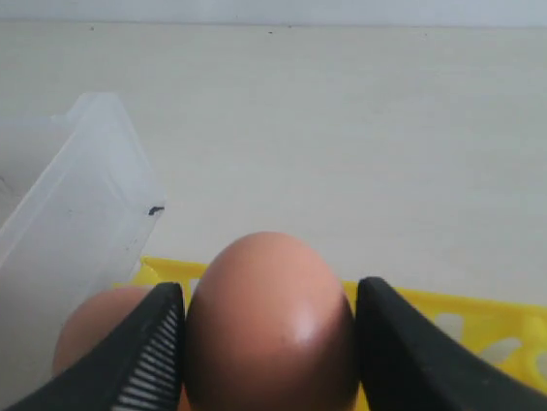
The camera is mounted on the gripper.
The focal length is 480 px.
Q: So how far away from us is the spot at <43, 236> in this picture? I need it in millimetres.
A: 182 millimetres.
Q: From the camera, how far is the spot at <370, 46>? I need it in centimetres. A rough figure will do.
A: 34 centimetres.
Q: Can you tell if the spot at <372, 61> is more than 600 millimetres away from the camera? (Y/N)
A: N.
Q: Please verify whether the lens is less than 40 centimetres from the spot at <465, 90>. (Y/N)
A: Y.
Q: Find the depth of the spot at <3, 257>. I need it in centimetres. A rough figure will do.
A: 16 centimetres.
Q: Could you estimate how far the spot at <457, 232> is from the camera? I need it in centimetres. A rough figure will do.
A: 23 centimetres.
